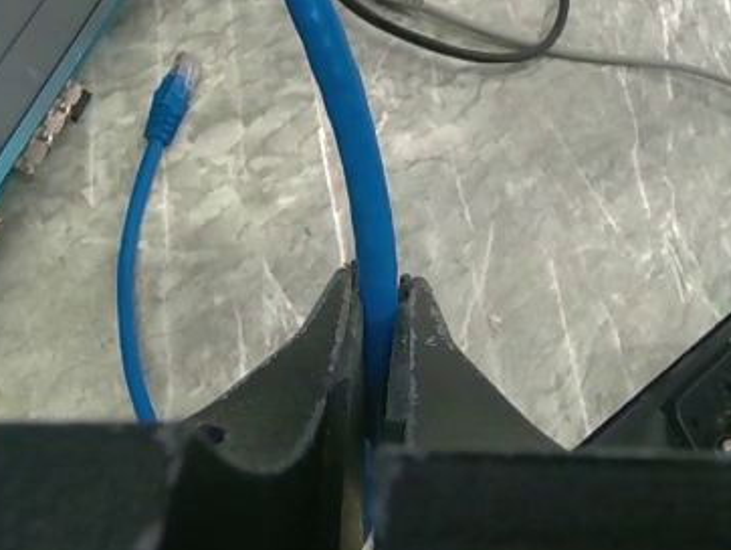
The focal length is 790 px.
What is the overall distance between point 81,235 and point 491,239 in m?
0.200

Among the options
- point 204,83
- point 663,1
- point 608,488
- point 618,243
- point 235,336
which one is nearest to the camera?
point 608,488

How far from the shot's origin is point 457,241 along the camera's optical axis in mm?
398

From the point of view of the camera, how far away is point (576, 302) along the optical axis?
0.424 meters

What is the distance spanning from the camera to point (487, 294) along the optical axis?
15.63 inches

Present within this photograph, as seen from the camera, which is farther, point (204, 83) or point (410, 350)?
point (204, 83)

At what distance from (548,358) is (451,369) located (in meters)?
0.318

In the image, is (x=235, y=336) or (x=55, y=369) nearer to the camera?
(x=55, y=369)

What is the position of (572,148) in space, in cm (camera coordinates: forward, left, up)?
(45.9, -12.4, 7.5)

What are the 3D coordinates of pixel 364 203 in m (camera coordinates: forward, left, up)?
(0.116, 0.000, 0.011)

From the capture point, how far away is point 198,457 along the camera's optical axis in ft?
0.133

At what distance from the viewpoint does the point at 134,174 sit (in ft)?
1.081

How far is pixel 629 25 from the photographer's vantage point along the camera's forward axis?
52.6 cm

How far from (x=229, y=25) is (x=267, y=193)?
0.282ft

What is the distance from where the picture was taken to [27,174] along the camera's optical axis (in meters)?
0.309

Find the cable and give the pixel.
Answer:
(324, 11)

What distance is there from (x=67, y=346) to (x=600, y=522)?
292 mm

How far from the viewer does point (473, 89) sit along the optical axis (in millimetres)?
435
